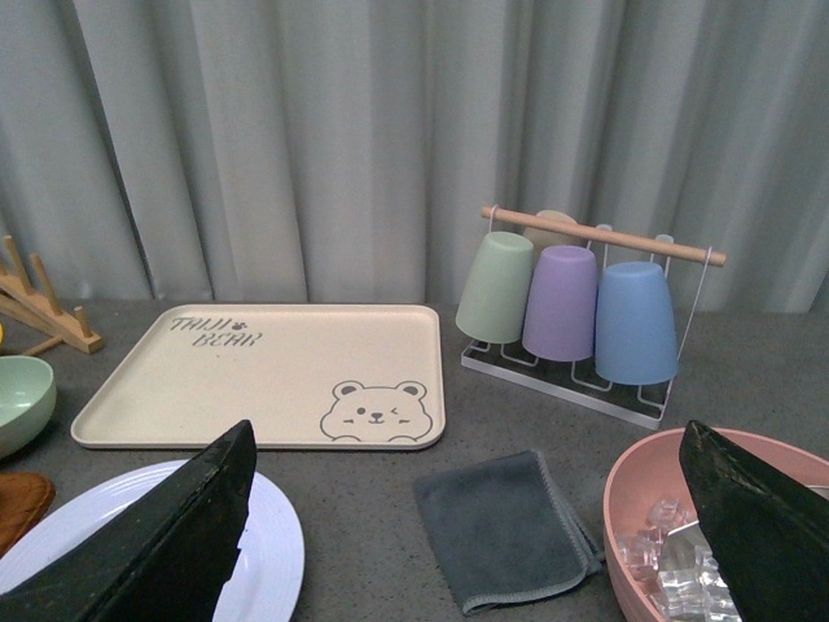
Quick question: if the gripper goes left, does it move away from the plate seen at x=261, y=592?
no
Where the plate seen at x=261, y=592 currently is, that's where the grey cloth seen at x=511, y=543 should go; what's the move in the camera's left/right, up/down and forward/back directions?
left 184mm, down 13mm and back 51mm
